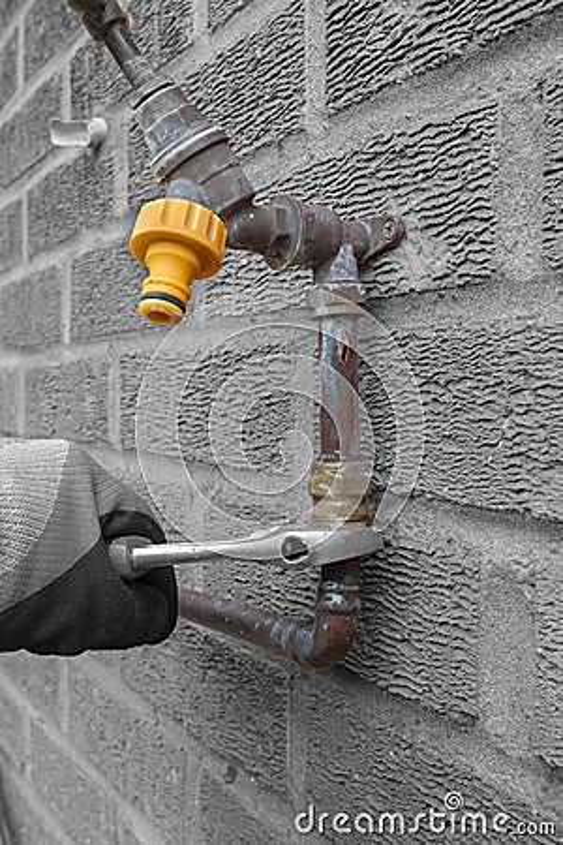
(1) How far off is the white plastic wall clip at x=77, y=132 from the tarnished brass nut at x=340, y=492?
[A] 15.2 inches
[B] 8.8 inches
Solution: A
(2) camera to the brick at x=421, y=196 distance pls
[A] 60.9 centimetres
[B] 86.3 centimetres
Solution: A
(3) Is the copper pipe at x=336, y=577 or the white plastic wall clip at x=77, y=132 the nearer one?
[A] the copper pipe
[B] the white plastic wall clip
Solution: A
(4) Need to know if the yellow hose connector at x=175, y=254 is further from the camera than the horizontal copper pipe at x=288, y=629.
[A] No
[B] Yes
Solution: A
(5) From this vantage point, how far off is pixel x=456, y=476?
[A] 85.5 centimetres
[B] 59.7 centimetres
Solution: B
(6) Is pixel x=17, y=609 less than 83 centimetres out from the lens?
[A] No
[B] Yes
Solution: B
